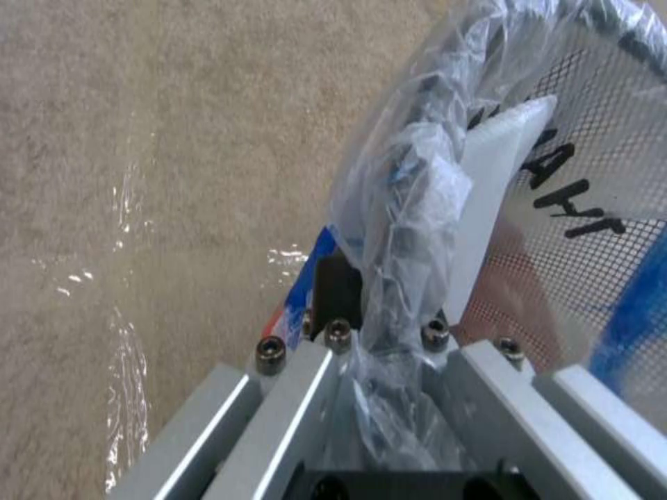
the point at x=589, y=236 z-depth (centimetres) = 18.6
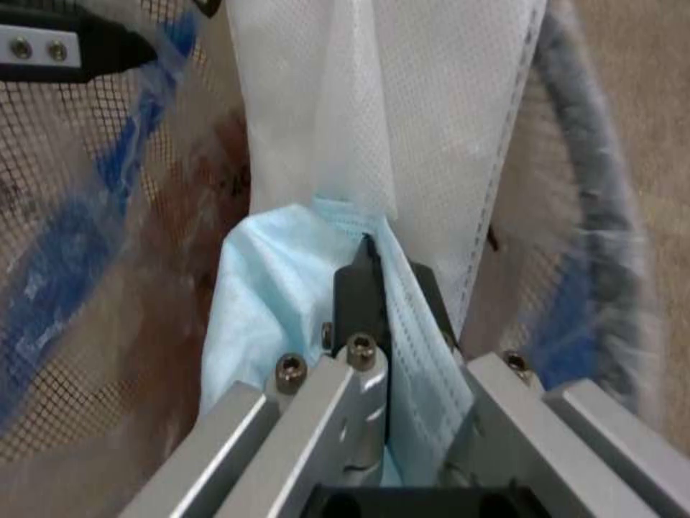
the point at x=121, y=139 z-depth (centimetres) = 17.3
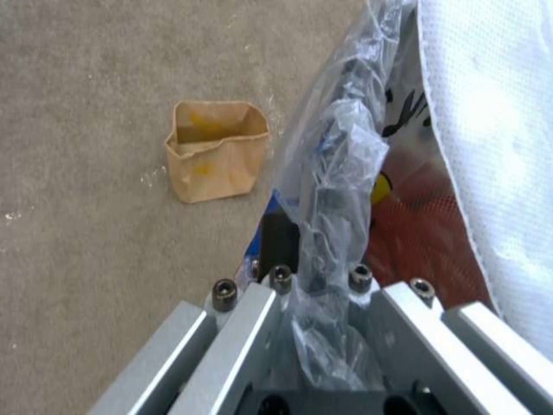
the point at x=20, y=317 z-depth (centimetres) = 33.7
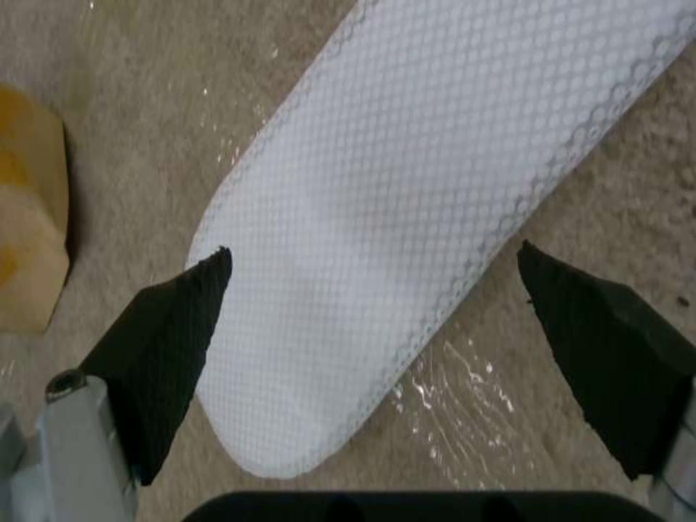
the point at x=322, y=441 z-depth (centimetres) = 17.0
